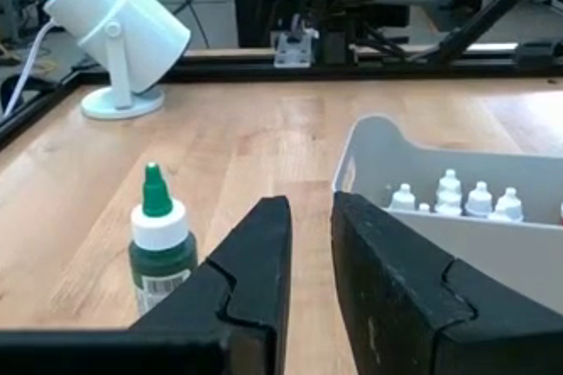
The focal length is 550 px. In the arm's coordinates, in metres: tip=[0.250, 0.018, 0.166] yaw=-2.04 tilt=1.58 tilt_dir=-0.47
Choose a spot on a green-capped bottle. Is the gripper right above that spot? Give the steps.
Green-capped bottle: pixel (159, 245)
Going straight down, the gripper lands: below the picture
Error right in the picture ≈ -0.062 m
Error up in the picture ≈ 0.132 m
Picture right, in the arm's axes = (cos(yaw), sin(yaw)) = (cos(-2.04), sin(-2.04)) = (-0.452, -0.892)
Picture up, in the arm's axes = (-sin(yaw), cos(yaw)) = (0.892, -0.452)
Move = error right × picture right + error up × picture up = -0.062 × (-0.452, -0.892) + 0.132 × (0.892, -0.452) = (0.146, -0.004) m
Target = tip + move = (0.250, 0.018) + (0.146, -0.004) = (0.396, 0.014) m
Length of the move = √(0.146² + (-0.004)²) = 0.146 m
Lined up (within 0.02 m)? 0.146 ≥ 0.02, so no
